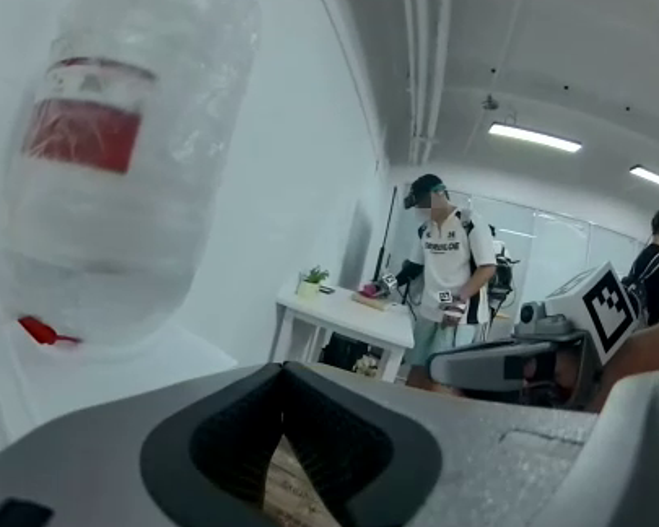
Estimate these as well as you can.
Q1. Going by depth from the camera, is the spot at pixel (262, 126) the nearer one relative to the spot at pixel (340, 270)? (Y/N)
A1. Y

Q2. Going by depth from the camera, is the spot at pixel (280, 91) the nearer one relative to the spot at pixel (90, 143)? (Y/N)
A2. N

Q3. Going by depth from the camera, is the spot at pixel (217, 301) the nearer one relative to the spot at pixel (75, 213)? (Y/N)
A3. N

Q4. Along the viewing direction, how far away is the spot at pixel (407, 67), in m? Answer in a sentence.
A4. It's roughly 2.092 m from the lens.

Q5. What's the spatial distance between the spot at pixel (262, 126) and the spot at pixel (407, 67), in m? Tell me briefly.
A5. Best guess: 2.360 m.

Q6. What is the distance between the spot at pixel (90, 143) and the spot at pixel (280, 91), measured point to point, in m? Tell me briefly.
A6. Approximately 0.785 m.

